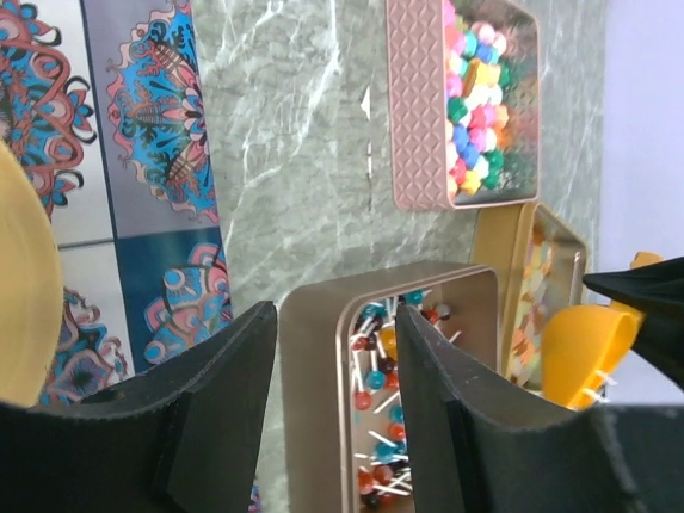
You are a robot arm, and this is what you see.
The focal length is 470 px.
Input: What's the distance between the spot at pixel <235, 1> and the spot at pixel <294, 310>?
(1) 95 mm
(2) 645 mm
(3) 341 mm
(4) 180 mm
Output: 4
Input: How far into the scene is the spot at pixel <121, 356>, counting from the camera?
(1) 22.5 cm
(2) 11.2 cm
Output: 1
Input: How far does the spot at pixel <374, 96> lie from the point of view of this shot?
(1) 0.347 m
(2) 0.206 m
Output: 1
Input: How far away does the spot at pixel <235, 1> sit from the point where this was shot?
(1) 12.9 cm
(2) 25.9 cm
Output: 2
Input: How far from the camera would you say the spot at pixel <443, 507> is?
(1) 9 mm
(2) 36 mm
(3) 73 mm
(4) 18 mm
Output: 3
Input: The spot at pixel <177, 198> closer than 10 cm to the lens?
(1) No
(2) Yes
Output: 1
